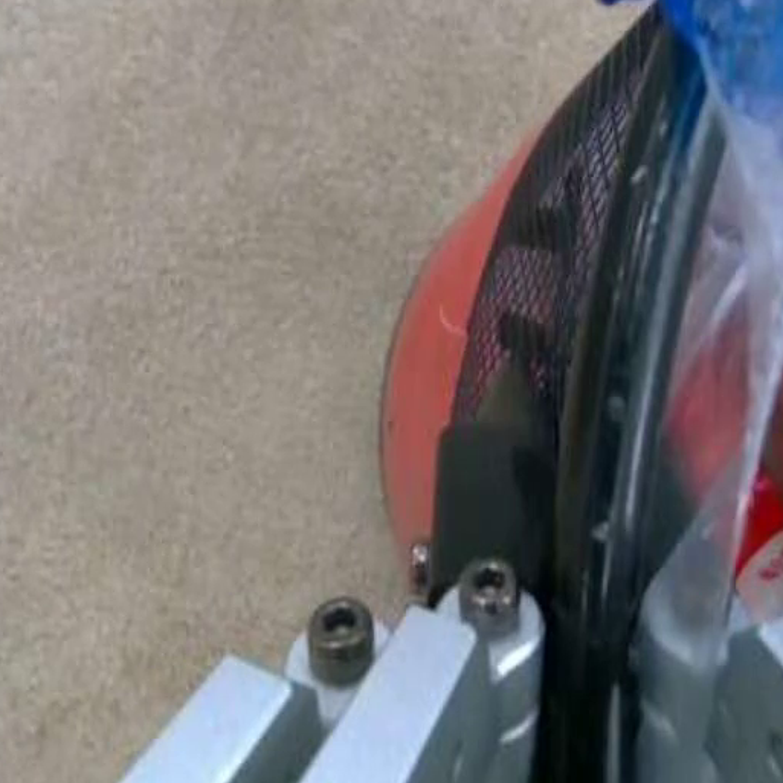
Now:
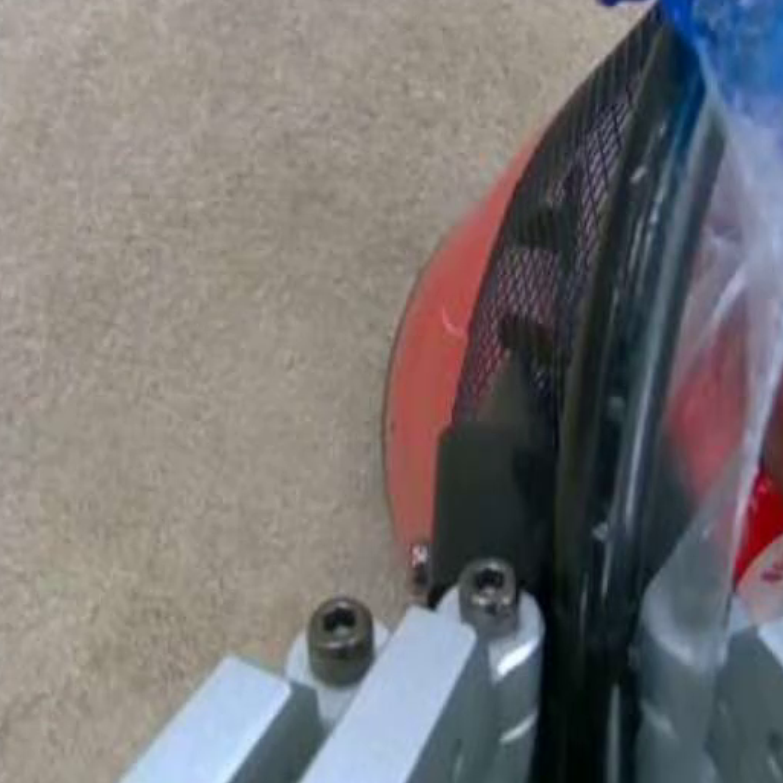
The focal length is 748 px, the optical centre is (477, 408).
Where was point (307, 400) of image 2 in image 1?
[329, 427]
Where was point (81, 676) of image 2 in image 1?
[114, 684]
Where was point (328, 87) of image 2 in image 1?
[352, 131]
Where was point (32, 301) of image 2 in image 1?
[73, 328]
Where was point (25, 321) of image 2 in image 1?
[65, 346]
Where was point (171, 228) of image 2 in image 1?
[203, 261]
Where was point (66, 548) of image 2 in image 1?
[101, 562]
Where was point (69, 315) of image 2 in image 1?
[107, 342]
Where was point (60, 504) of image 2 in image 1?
[96, 520]
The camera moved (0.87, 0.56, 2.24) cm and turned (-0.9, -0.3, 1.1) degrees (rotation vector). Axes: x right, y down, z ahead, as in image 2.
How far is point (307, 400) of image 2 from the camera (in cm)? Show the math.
In image 1: (329, 427)
Lens distortion: small
Corrected for the turn = (329, 427) rotated by (0.9, 0.3, -1.1) degrees = (333, 418)
Shift in x = 333 - 307 = 26 px
Pixels from centre = 333 - 477 = -144 px
Depth = (focal length * move right - pixels from centre * move ahead) / shift = (748 * 0.87 - (-144) * 2.24) / 26 = (650.76 - (-322.56)) / 26 = 973.32 / 26 = 37.4 cm
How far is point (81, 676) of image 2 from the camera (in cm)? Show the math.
In image 1: (114, 684)
Lens distortion: small, but non-square pixels can throw off triangulation
Depth ~ 33.0 cm
